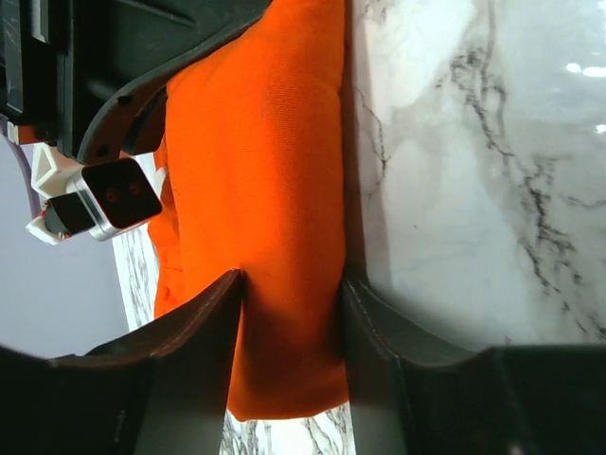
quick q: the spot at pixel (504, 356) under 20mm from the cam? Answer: No.
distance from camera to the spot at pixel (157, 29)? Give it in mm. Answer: Its depth is about 150mm.
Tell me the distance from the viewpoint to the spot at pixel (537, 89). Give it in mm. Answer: Roughly 87mm from the viewpoint.
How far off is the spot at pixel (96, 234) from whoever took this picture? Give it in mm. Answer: Looks like 218mm.
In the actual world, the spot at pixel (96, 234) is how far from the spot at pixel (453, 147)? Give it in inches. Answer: That's roughly 8.0in.
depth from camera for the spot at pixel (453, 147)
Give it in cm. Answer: The spot at pixel (453, 147) sits about 10.7cm away.
